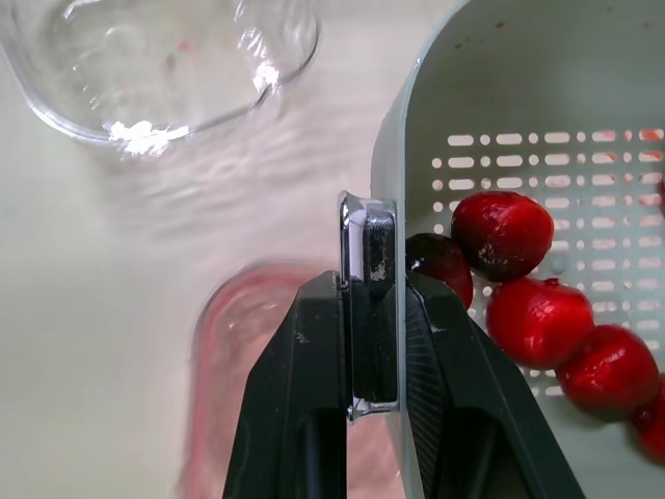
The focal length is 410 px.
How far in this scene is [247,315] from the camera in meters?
0.253

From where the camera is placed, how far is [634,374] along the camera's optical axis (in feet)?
0.416

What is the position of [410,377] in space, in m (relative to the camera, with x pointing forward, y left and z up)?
(0.075, -0.014, -0.024)

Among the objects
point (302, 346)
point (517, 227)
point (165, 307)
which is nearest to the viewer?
point (302, 346)

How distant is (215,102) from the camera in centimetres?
27.2

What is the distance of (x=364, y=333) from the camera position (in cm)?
7.9

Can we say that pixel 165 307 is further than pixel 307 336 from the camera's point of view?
Yes

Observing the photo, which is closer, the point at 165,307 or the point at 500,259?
the point at 500,259

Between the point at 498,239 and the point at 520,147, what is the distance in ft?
0.142

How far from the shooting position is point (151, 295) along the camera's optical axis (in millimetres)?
245

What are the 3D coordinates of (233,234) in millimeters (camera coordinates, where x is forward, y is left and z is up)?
(263, 65, 10)

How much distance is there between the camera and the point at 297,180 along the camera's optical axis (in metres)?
0.280

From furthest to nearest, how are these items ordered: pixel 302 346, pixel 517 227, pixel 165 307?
pixel 165 307 > pixel 517 227 > pixel 302 346

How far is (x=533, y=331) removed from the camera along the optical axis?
126mm

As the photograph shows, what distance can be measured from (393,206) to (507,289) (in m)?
0.071

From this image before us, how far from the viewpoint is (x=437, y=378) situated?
62 mm

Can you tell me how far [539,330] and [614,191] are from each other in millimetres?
64

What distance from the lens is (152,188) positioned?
0.255 m

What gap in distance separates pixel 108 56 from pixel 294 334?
0.275 meters

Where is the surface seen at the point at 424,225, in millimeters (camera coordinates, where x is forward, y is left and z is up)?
(138, -31, 9)

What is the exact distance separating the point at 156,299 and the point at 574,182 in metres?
0.226

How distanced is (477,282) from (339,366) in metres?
0.089

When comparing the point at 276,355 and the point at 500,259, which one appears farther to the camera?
the point at 500,259
